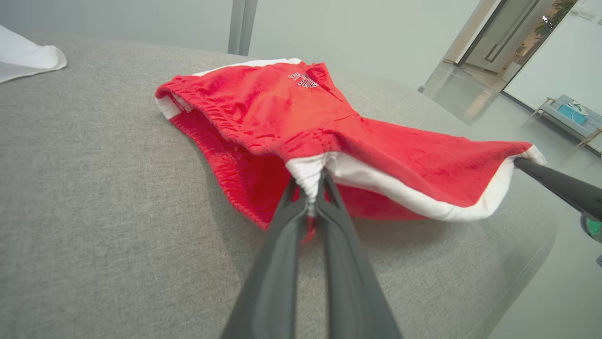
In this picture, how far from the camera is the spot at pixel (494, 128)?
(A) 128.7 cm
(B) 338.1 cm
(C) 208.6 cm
C
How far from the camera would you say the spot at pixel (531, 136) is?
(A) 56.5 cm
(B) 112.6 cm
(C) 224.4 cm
C
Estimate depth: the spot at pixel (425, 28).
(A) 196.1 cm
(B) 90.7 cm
B
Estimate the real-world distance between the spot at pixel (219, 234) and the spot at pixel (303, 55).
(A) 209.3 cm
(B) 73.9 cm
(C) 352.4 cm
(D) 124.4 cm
B
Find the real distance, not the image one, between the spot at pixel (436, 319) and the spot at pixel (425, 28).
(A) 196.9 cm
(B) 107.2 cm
B
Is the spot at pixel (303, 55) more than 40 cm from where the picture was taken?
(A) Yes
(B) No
A
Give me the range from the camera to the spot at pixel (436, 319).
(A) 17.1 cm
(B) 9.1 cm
A
